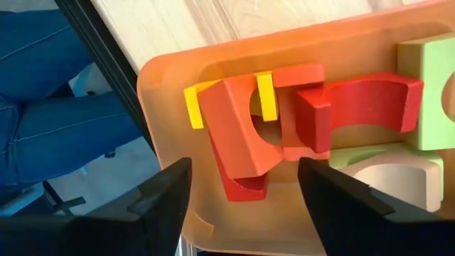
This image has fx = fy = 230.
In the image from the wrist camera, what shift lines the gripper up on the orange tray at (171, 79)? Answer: 45 millimeters left, 32 millimeters up
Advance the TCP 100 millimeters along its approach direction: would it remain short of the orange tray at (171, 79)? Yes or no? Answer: No
